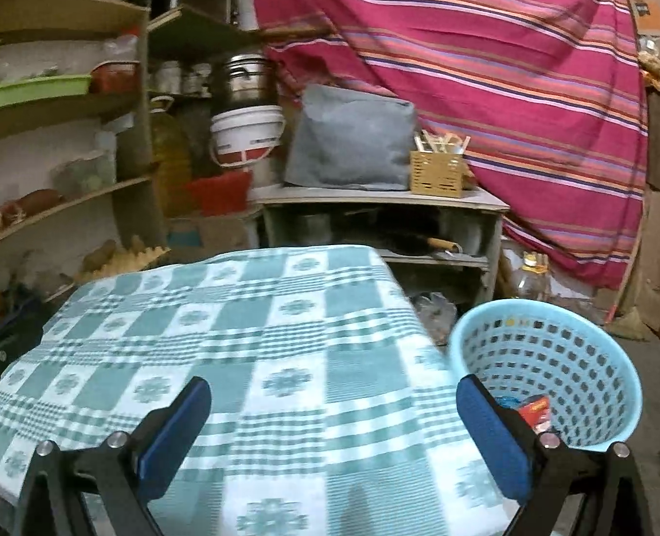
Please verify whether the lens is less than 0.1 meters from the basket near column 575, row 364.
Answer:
no
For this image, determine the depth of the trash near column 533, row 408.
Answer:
0.292 meters
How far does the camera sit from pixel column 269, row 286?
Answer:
0.491 meters
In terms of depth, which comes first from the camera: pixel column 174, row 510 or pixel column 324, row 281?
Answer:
pixel column 174, row 510
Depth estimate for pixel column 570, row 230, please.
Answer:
1.000 meters
